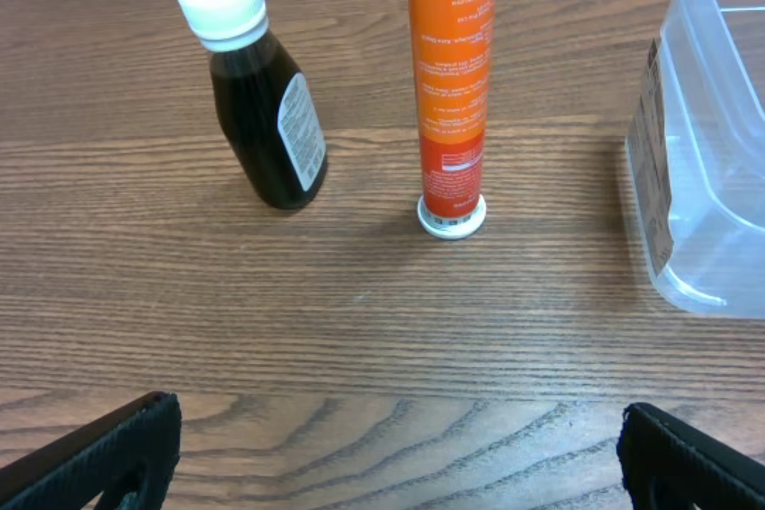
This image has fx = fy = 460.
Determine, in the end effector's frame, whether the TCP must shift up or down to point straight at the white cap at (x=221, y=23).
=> up
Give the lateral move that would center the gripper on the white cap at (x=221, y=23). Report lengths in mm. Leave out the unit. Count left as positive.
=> +64
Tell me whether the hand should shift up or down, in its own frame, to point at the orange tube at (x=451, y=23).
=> up
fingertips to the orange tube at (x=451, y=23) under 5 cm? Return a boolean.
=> False
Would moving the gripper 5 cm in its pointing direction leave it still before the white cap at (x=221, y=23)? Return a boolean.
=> True
